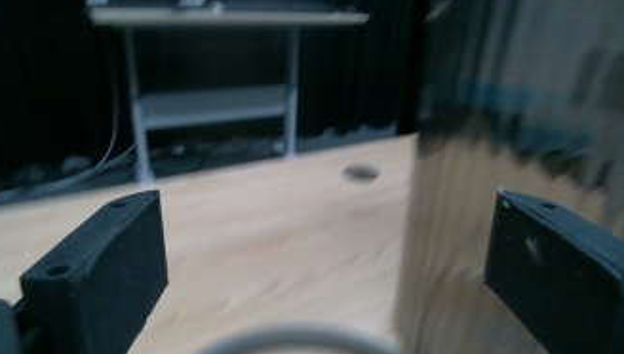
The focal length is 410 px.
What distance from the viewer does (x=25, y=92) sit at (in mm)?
1661

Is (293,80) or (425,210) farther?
(293,80)

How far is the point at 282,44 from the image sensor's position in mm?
2008

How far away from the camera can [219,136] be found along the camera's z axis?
2.213 meters

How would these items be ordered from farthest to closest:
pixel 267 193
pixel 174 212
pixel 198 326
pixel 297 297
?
pixel 267 193 > pixel 174 212 > pixel 297 297 > pixel 198 326

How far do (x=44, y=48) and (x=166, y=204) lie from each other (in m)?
1.606

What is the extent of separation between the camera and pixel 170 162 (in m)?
1.971

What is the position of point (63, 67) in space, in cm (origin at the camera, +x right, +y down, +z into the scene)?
(-105.4, -46.5, 169.0)

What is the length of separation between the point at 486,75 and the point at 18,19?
1.930m

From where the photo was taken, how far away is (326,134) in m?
2.473

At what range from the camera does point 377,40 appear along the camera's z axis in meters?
2.326

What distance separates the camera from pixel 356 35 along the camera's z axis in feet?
7.355

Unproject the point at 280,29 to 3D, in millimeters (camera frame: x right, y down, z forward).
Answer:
(-152, -700, 1975)

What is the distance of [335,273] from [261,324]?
0.300 ft

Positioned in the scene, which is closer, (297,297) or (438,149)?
(438,149)

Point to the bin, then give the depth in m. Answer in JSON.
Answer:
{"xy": [548, 105], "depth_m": 0.171}

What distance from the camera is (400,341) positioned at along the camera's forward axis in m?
0.312

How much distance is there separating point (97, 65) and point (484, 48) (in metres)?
1.862
